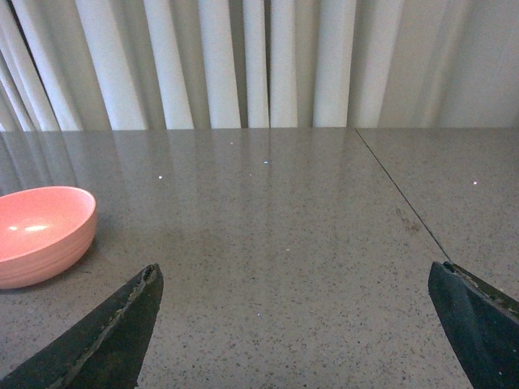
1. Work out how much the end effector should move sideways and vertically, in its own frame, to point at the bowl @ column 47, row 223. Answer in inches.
Move 10.4 inches left and 5.9 inches down.
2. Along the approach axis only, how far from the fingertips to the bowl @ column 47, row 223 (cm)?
It's 24.2 centimeters.
